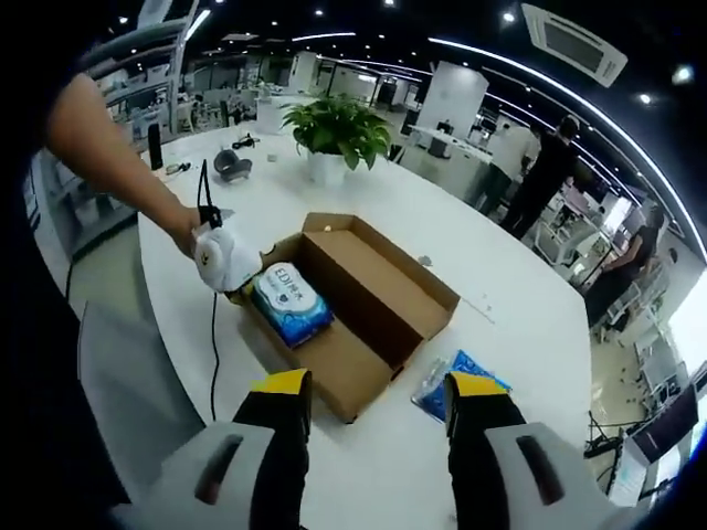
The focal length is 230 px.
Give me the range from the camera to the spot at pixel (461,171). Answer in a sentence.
The spot at pixel (461,171) sits about 284.9 cm away.
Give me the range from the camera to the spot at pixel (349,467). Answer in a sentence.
The spot at pixel (349,467) sits about 23.5 cm away.
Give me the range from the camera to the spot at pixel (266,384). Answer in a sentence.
The spot at pixel (266,384) sits about 8.7 cm away.
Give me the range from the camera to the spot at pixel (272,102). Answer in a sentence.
The spot at pixel (272,102) sits about 100.9 cm away.
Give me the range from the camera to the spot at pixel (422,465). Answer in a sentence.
The spot at pixel (422,465) sits about 25.4 cm away.
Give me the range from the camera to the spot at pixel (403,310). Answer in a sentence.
The spot at pixel (403,310) sits about 36.0 cm away.
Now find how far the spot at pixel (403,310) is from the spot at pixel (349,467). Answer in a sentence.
It comes to 25.7 cm.
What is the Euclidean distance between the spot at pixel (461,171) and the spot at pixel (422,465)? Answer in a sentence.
I get 329.2 cm.
